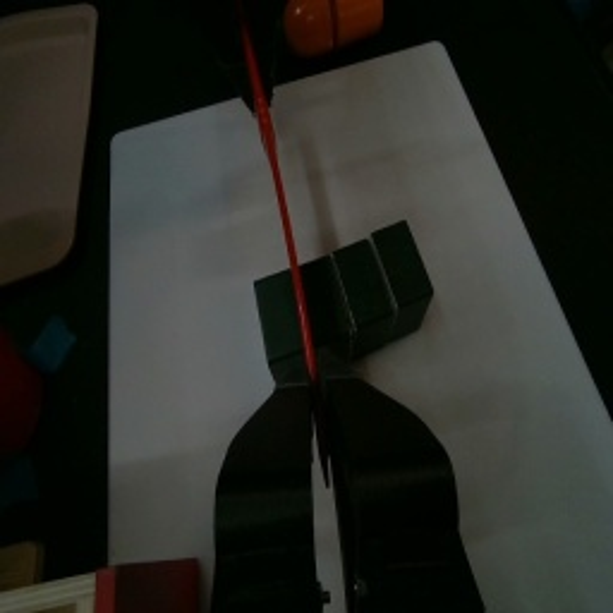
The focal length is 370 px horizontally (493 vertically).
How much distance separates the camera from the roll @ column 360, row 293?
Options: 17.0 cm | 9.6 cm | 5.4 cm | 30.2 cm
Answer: 17.0 cm
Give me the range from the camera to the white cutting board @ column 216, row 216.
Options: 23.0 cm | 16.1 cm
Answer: 23.0 cm
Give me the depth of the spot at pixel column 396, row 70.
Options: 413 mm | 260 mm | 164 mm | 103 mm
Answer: 260 mm
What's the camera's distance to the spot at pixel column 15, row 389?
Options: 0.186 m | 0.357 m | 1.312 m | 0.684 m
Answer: 0.186 m
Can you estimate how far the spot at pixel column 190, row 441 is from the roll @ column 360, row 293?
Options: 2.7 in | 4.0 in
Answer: 4.0 in
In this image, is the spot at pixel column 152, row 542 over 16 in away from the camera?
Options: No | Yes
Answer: No
